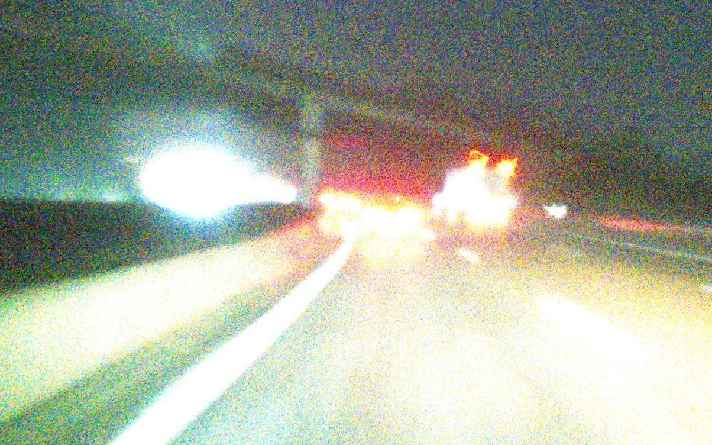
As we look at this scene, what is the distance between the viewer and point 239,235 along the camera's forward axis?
19.4m

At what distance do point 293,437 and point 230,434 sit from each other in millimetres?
434

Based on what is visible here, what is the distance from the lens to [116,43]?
40897mm

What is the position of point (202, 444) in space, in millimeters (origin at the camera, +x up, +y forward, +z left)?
(-1369, 6321, 990)

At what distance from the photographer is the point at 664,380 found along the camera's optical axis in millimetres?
8463

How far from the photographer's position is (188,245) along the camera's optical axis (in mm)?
14525

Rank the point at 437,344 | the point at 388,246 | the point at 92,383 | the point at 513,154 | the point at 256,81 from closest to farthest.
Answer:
1. the point at 92,383
2. the point at 437,344
3. the point at 388,246
4. the point at 256,81
5. the point at 513,154

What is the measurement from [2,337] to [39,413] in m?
0.59

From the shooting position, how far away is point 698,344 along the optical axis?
10842 millimetres

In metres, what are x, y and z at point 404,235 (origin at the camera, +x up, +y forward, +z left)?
(-0.44, 35.41, -1.81)

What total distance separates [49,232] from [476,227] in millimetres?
56766

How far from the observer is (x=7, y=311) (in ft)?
24.2

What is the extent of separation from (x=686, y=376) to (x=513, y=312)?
5702 millimetres

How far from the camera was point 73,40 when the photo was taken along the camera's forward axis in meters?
39.0

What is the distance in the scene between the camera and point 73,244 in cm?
1073

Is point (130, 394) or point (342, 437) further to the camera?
point (130, 394)

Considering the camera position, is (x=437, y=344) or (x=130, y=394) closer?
(x=130, y=394)

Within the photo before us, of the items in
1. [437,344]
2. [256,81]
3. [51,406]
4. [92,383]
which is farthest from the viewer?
[256,81]

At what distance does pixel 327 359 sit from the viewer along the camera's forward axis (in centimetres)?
974

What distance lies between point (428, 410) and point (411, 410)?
0.18 m

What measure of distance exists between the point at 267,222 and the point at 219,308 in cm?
903

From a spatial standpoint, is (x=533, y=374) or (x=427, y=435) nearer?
(x=427, y=435)

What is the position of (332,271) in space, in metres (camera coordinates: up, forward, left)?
(-1.08, 22.29, 0.54)
